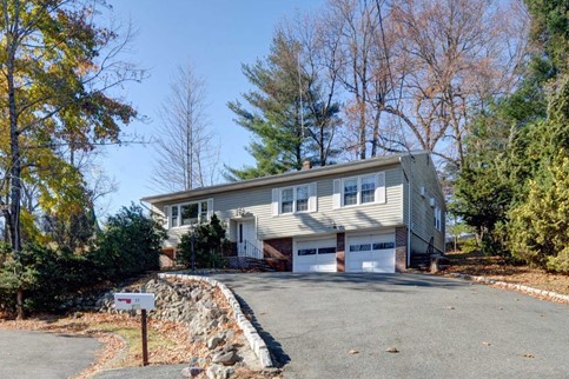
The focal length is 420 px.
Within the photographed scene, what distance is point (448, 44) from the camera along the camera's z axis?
1051 inches

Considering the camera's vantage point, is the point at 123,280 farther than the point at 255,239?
No

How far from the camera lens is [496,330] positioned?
664 centimetres

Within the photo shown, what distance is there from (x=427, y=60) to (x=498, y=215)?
1236 cm

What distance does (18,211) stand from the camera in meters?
13.7

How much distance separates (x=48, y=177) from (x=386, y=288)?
471 inches

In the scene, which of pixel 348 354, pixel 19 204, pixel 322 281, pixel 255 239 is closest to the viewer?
pixel 348 354

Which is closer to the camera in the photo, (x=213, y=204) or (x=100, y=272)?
(x=100, y=272)

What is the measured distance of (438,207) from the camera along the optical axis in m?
25.1

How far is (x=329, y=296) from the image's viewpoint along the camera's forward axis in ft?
31.6

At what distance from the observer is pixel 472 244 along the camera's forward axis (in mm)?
26372

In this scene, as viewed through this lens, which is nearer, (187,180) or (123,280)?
(123,280)

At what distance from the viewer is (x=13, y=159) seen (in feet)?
45.1

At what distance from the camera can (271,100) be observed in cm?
3008

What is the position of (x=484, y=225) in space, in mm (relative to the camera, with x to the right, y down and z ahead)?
(8766, 1600, 19001)

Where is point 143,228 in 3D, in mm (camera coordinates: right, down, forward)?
(-5640, 1579, 16522)

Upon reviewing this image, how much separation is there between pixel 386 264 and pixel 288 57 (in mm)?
18052

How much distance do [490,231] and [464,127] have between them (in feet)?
35.6

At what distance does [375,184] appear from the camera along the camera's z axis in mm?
17503

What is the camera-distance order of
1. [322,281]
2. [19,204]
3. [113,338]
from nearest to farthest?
[113,338] < [322,281] < [19,204]

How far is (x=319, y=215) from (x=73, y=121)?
10502 millimetres

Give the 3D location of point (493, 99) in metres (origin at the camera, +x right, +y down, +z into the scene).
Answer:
(12.28, -5.29, 25.89)

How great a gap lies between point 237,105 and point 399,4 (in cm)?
1266
